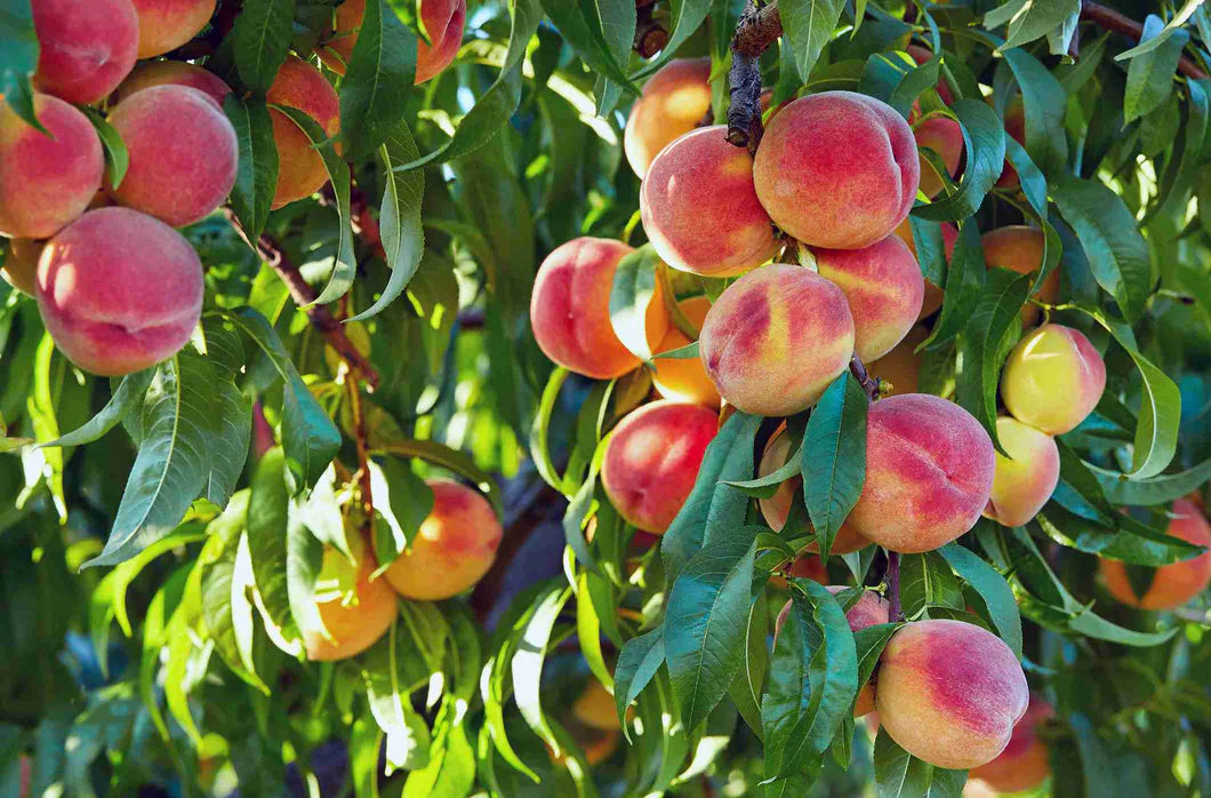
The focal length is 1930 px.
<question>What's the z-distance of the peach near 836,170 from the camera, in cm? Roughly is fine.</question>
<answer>About 91 cm</answer>
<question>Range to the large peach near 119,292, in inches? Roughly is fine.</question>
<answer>About 31 in</answer>
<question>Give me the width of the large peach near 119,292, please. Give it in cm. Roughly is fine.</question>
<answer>About 7 cm</answer>
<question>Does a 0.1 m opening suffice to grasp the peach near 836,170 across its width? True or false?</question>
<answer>True</answer>
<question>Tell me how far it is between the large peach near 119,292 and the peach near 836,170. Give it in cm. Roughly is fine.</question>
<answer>About 34 cm</answer>
